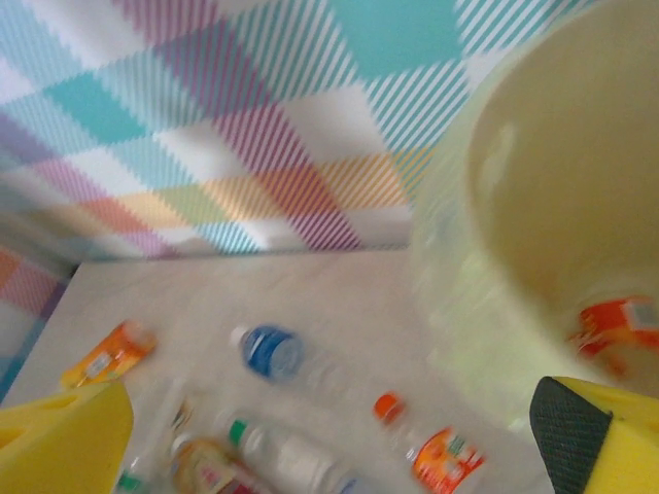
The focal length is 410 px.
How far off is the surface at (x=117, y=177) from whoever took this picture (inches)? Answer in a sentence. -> The camera is 22.1 inches from the surface at (x=117, y=177).
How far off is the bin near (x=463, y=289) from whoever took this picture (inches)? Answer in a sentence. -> The camera is 7.6 inches from the bin near (x=463, y=289).
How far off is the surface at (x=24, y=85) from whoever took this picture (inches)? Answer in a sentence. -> The camera is 17.4 inches from the surface at (x=24, y=85).
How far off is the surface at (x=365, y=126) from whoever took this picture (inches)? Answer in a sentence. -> The camera is 15.7 inches from the surface at (x=365, y=126).
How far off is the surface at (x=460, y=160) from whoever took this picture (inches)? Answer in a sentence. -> The camera is 8.1 inches from the surface at (x=460, y=160).
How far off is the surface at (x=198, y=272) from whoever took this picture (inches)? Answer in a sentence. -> The camera is 27.2 inches from the surface at (x=198, y=272).
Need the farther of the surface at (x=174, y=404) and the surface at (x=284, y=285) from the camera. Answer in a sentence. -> The surface at (x=284, y=285) is further.
